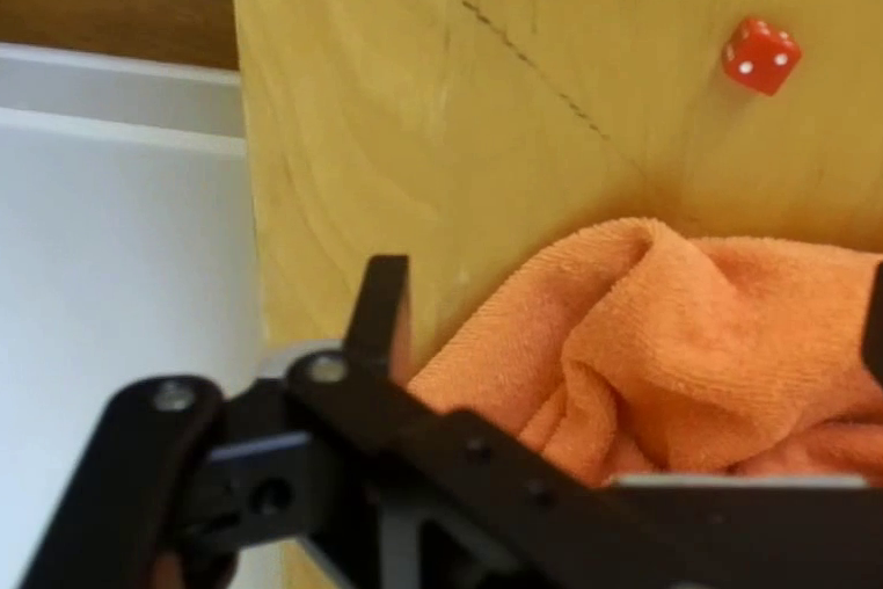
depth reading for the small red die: 239 mm.
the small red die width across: 19 mm.
